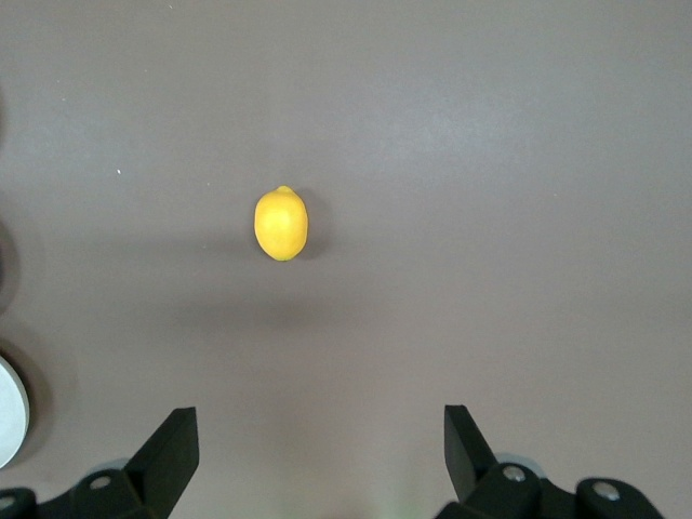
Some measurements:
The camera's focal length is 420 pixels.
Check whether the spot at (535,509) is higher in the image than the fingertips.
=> no
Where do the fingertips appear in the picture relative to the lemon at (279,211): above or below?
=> below
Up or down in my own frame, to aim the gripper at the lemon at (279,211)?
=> up
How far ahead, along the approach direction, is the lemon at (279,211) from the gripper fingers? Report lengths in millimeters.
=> 335 millimeters
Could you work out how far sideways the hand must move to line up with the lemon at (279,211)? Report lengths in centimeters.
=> left by 6.6 centimeters
